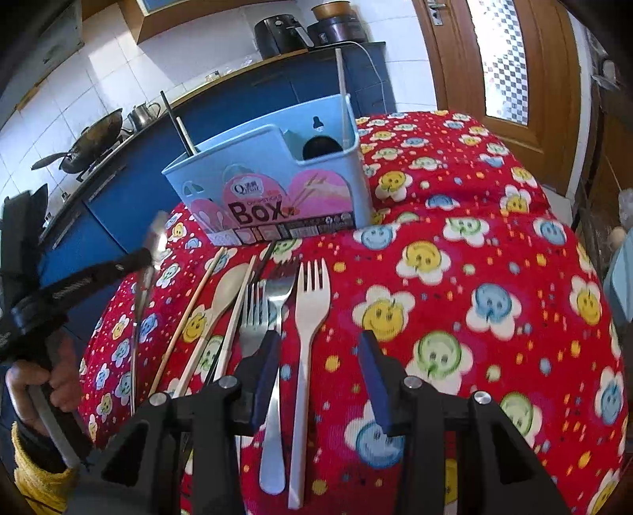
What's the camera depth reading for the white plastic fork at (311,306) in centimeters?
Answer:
16.7 cm.
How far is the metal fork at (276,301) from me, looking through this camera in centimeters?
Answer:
17.4 cm.
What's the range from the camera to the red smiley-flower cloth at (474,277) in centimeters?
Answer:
13.9 cm.
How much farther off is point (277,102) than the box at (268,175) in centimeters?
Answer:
56.9 cm.
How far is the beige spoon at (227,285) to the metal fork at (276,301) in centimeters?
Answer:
6.0 cm.
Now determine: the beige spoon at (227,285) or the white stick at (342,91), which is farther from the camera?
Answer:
The beige spoon.
